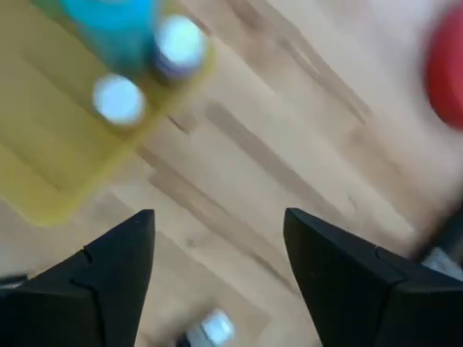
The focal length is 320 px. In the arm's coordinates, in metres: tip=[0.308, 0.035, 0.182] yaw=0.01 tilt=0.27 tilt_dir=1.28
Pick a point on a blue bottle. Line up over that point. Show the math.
Blue bottle: at (114, 22)
Going straight down, the gripper lands at: (191, 168)
Error right in the image ~ -0.047 m
Error up in the image ~ 0.084 m
Image right, in the arm's axes = (cos(yaw), sin(yaw)) = (cos(0.01), sin(0.01)) = (1.000, 0.010)
Image up, in the arm's axes = (-sin(yaw), cos(yaw)) = (-0.010, 1.000)
Move = error right * image right + error up * image up = -0.047 * (1.000, 0.010) + 0.084 * (-0.010, 1.000) = (-0.048, 0.084) m
Target = tip + move = (0.308, 0.035) + (-0.048, 0.084) = (0.260, 0.119) m
Distance to move = sqrt((-0.048)**2 + 0.084**2) = 0.097 m
Lined up before the move (within 0.02 m)? 0.097 >= 0.02, so no
